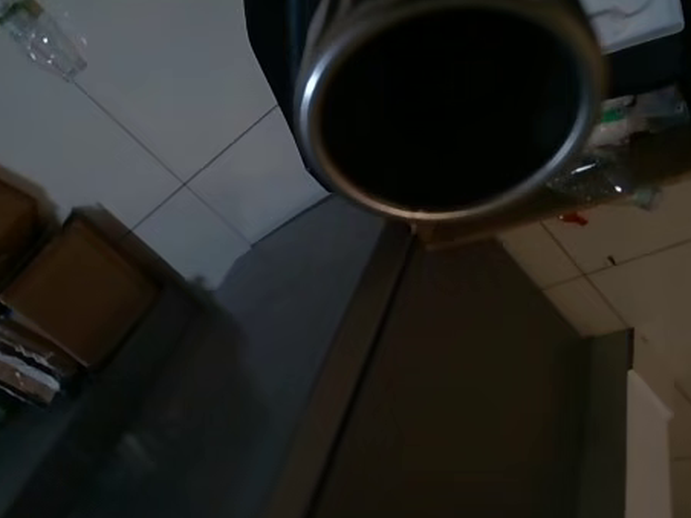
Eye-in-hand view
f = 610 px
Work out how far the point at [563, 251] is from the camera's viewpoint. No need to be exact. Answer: 40 inches.
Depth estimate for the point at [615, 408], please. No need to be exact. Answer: 39 inches.
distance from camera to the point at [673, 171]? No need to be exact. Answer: 27 inches.
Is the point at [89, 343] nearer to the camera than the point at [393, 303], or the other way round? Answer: The point at [393, 303].
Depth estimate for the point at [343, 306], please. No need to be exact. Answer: 29 inches.
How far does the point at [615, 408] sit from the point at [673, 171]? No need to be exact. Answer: 18 inches.
